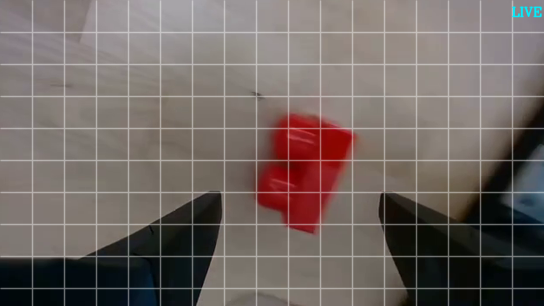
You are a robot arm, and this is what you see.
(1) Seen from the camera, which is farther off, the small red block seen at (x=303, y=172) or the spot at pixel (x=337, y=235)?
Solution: The spot at pixel (x=337, y=235).
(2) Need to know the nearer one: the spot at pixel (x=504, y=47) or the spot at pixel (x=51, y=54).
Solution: The spot at pixel (x=51, y=54).
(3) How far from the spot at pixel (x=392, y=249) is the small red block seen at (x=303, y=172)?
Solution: 72 millimetres.
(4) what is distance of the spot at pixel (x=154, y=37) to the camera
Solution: 148 millimetres.
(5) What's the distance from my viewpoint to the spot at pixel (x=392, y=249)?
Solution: 95 millimetres.
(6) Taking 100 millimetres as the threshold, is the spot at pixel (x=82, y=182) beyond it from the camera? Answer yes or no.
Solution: Yes.
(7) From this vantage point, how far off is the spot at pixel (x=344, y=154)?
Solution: 156 millimetres.
